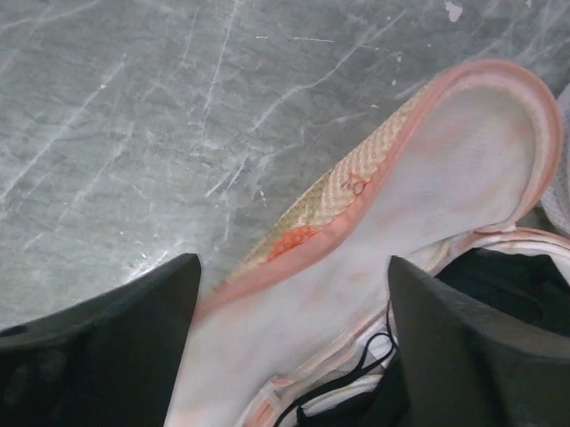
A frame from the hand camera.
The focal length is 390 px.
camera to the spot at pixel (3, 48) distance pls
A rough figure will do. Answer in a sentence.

Relative to the camera, the spot at pixel (3, 48) sits at a depth of 260 mm.

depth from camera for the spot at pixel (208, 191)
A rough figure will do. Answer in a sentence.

From the viewpoint of this photo, the spot at pixel (208, 191) is 277 mm away.

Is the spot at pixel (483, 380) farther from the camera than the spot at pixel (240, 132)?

no

